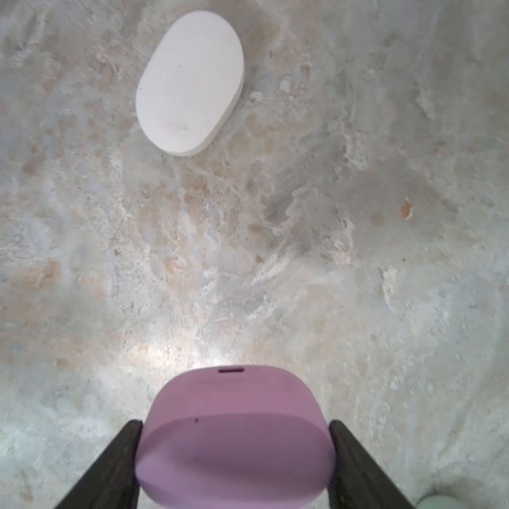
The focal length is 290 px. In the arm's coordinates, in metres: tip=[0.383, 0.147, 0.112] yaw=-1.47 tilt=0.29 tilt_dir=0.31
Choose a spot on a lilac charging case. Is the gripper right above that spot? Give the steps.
Lilac charging case: pixel (235, 435)
Spot straight below the gripper: (232, 433)
Offset right in the image ≈ 0.001 m
Offset up in the image ≈ 0.013 m
Image right, in the arm's axes = (cos(yaw), sin(yaw)) = (cos(-1.47), sin(-1.47)) = (0.101, -0.995)
Image up, in the arm's axes = (-sin(yaw), cos(yaw)) = (0.995, 0.101)
Move = offset right · image right + offset up · image up = 0.001 · (0.101, -0.995) + 0.013 · (0.995, 0.101) = (0.013, 0.000) m
Target = tip + move = (0.383, 0.147) + (0.013, 0.000) = (0.396, 0.147) m
Distance to move = √(0.013² + 0.000²) = 0.013 m
Lined up (within 0.02 m)? 0.013 < 0.02, so yes
